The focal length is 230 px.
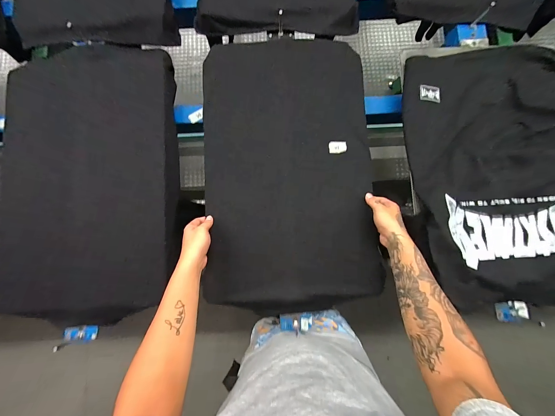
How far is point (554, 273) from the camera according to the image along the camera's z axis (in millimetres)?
534

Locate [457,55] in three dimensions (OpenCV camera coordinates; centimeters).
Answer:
(45.8, -39.0, 59.8)

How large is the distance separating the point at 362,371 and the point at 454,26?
89.3cm

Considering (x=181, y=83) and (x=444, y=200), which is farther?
(x=181, y=83)

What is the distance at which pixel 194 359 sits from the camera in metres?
0.923

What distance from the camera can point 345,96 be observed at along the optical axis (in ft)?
2.034

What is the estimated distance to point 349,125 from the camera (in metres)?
0.601

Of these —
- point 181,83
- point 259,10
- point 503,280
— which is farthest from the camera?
point 181,83

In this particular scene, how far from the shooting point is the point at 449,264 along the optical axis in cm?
51.2

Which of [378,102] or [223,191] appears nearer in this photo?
[223,191]

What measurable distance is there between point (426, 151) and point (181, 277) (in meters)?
0.609

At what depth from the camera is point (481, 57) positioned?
1.923ft

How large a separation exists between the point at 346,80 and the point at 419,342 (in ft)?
2.002

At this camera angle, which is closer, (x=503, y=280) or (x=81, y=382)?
(x=503, y=280)

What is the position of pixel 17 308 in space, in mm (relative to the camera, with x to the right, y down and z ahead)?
(-588, 228, 531)

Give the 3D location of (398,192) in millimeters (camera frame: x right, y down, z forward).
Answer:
(475, -63, 926)

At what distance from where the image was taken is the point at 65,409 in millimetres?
1541

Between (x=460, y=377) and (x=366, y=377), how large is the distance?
133 mm

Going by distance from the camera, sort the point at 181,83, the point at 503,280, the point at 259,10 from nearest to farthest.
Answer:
the point at 503,280
the point at 259,10
the point at 181,83

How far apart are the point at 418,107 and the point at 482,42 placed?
0.271m

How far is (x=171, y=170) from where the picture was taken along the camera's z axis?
0.606 m

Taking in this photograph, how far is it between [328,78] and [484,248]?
561mm

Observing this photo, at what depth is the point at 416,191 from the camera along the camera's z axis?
1.831ft
